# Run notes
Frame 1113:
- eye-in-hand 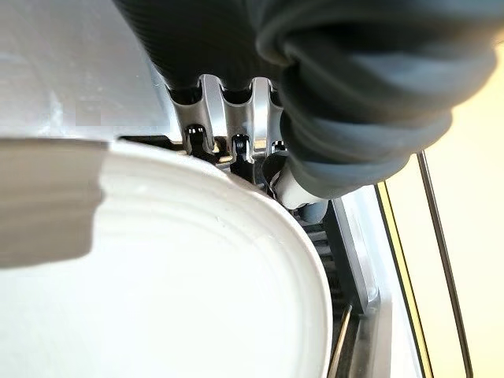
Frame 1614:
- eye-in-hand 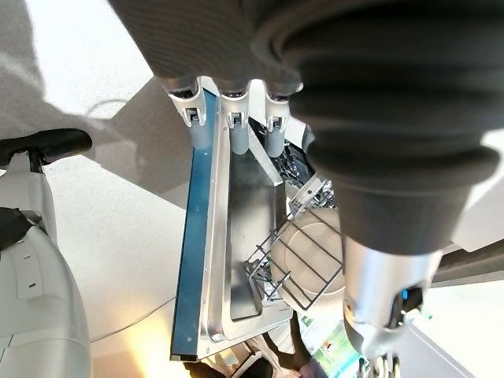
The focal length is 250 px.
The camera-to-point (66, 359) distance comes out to 23.2 cm.
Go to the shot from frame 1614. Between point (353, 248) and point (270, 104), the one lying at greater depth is point (270, 104).
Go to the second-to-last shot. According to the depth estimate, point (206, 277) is 14.6 cm from the camera.
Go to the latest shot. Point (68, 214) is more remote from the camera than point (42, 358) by 51.4 cm.
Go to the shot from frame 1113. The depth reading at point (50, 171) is 9.4 cm.
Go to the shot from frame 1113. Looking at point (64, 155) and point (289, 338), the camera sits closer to point (64, 155).
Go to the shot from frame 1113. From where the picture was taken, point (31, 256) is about 10.9 cm away.
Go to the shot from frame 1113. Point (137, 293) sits 13.3 cm from the camera.
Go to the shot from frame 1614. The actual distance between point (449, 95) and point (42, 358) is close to 33.2 cm.
